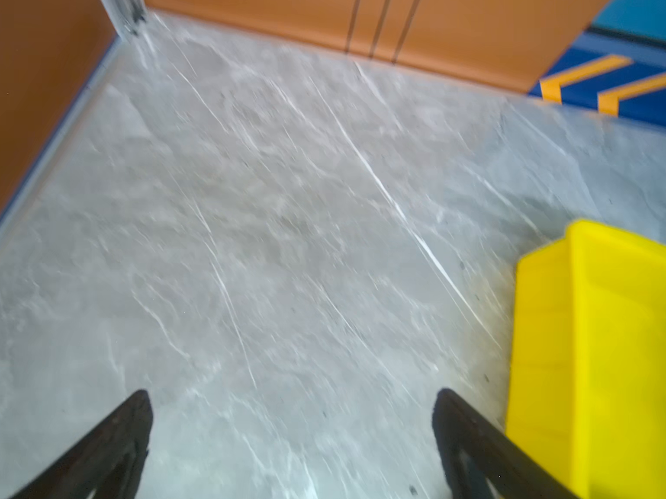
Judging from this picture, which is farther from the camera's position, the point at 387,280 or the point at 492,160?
the point at 492,160

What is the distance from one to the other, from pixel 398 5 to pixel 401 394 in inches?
17.27

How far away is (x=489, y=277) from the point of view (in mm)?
331

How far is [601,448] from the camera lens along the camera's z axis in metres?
0.287

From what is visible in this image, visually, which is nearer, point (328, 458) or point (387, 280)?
point (328, 458)

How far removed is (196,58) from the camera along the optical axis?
1.221ft

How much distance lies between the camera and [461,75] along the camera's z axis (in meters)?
0.456

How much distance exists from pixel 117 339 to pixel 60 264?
0.096 meters

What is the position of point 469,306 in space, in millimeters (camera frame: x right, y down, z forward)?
(136, 54, 316)

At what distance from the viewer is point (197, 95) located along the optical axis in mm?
352

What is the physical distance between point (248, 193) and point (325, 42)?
0.277m

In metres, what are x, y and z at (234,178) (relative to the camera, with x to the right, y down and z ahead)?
(-0.115, -0.076, 0.321)

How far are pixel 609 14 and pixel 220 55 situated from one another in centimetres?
47.8

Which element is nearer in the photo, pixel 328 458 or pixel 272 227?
pixel 328 458

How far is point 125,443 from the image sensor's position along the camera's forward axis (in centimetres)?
7.2

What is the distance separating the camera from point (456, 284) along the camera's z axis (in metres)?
0.322

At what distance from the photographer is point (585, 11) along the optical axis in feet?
1.224
